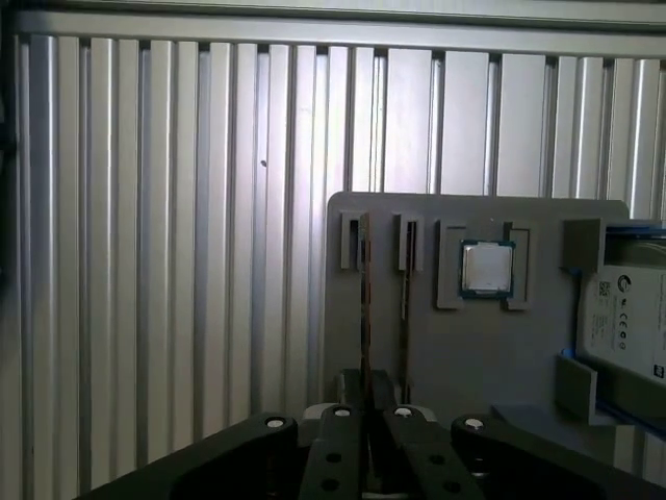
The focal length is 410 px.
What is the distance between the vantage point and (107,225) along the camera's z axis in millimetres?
279

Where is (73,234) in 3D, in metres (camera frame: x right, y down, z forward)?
(-0.178, -0.014, 0.279)

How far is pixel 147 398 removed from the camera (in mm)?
286

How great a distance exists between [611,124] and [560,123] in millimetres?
36

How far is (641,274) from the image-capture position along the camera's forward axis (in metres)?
0.223

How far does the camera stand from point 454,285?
268 mm

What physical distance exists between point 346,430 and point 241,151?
218 mm

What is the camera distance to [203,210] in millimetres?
280

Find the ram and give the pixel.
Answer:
(365,311)

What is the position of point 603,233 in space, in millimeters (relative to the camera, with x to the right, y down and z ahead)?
(159, -12, 241)

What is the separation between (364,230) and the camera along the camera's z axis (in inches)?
10.09

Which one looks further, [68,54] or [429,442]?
[68,54]

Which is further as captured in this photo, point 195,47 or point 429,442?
point 195,47

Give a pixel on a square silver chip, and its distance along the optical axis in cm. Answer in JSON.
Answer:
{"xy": [486, 268], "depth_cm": 26.5}

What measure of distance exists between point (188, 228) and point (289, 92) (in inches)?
4.54

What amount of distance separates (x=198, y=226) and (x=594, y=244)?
253mm

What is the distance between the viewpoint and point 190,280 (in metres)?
0.282

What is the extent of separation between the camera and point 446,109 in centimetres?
28.0
